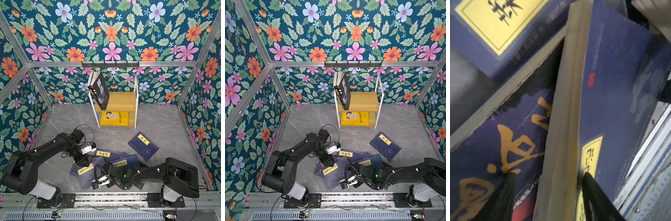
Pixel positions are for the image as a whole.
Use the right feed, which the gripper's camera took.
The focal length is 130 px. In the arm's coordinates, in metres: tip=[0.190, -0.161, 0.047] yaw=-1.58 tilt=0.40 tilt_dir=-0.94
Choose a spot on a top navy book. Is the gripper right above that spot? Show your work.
Top navy book: at (563, 129)
Going straight down, the gripper lands at: (548, 181)
Error right in the picture ≈ 0.008 m
Error up in the picture ≈ 0.038 m
Picture right, in the arm's axes = (cos(yaw), sin(yaw)) = (cos(-1.58), sin(-1.58)) = (-0.009, -1.000)
Picture up, in the arm's axes = (-sin(yaw), cos(yaw)) = (1.000, -0.009)
Move = error right · picture right + error up · picture up = 0.008 · (-0.009, -1.000) + 0.038 · (1.000, -0.009) = (0.038, -0.008) m
New position = tip + move = (0.190, -0.161) + (0.038, -0.008) = (0.228, -0.169) m
Distance to move = √(0.038² + (-0.008)²) = 0.039 m
Lined up (within 0.02 m)? 0.039 ≥ 0.02, so no
